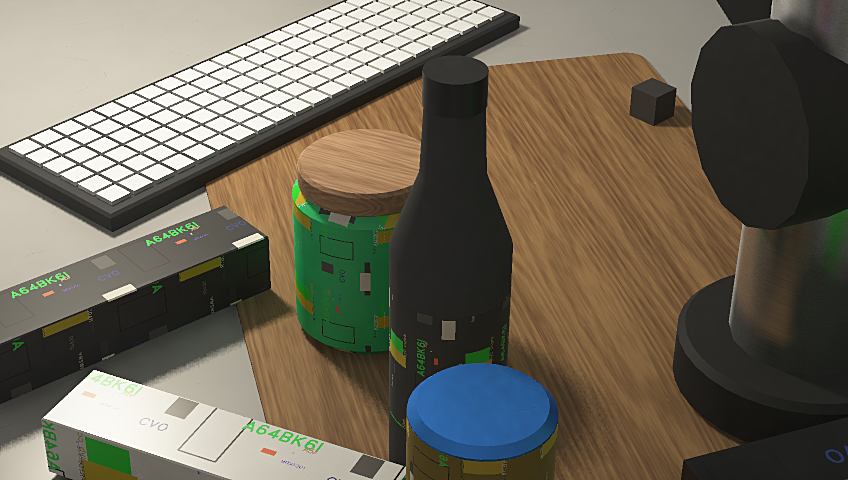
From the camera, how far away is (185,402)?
81.1 cm

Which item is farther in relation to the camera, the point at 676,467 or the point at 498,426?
the point at 676,467

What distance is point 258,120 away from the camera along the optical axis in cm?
112.4

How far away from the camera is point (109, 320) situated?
35.09 inches

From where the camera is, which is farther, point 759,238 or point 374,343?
point 374,343

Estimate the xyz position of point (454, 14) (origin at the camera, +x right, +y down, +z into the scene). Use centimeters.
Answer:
(2.5, -18.6, 128.6)

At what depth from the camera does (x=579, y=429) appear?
854mm

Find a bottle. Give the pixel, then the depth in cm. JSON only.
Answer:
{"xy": [447, 246], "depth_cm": 72.6}

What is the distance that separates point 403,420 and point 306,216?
5.70 inches

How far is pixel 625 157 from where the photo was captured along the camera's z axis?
1.114m

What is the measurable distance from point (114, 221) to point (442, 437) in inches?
16.98

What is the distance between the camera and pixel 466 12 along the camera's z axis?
50.79 inches

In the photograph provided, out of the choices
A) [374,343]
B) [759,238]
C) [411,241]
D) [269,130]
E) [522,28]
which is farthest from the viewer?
[522,28]

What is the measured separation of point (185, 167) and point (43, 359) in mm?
233

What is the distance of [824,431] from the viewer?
79.7 centimetres

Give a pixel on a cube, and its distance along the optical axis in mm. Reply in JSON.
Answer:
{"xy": [652, 101], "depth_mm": 1146}

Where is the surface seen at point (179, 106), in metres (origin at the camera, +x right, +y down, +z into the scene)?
(-0.179, -0.098, 1.141)

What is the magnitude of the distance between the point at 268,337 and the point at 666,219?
29.0 centimetres

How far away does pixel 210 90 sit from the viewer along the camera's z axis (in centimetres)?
116.4
